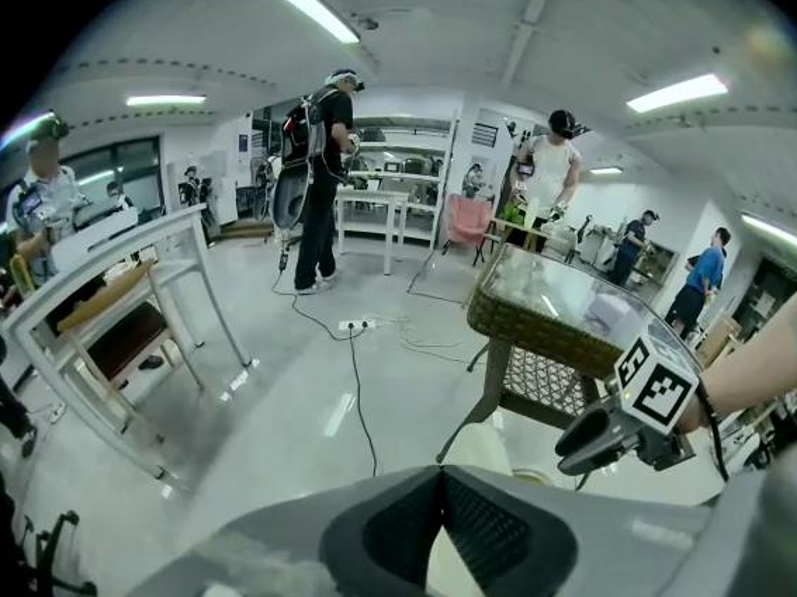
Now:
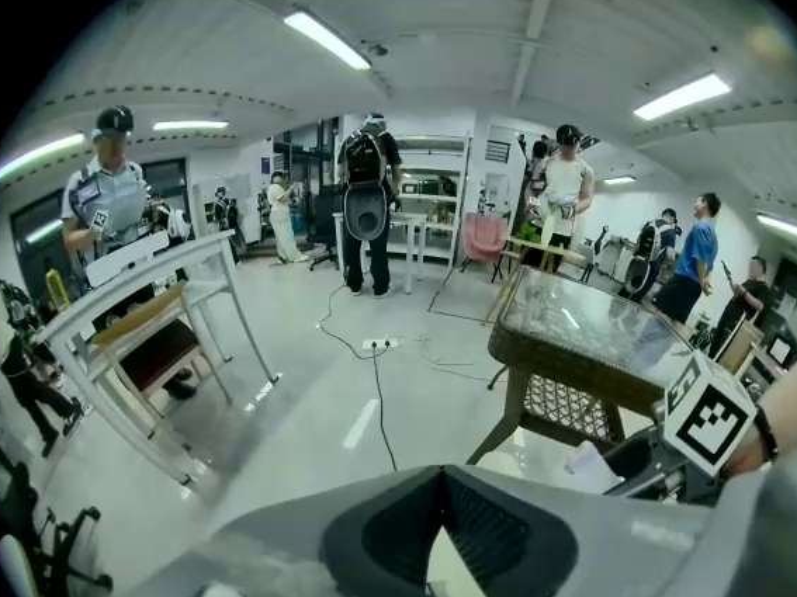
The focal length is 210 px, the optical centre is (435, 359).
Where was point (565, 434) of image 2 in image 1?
[546, 414]
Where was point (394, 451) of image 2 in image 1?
[372, 436]
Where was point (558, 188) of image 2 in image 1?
[545, 174]
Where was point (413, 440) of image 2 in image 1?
[392, 424]
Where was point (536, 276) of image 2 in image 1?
[519, 252]
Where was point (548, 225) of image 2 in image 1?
[533, 208]
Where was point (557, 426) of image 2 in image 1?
[537, 406]
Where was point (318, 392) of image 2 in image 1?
[292, 376]
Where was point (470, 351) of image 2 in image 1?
[449, 333]
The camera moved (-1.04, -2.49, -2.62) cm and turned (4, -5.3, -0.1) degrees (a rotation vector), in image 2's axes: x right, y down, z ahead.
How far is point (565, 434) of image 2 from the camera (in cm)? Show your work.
In image 1: (546, 414)
Lens distortion: too large to triangulate
Depth ≈ 57.1 cm
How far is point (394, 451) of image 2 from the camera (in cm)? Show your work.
In image 1: (372, 436)
Lens distortion: small
With the camera's turn undone = (372, 436) rotated by (-4, 5.3, 0.1) degrees = (391, 451)
Disparity in x = 391 − 394 = -3 px, too small to triangulate
Depth ≈ 82.1 cm
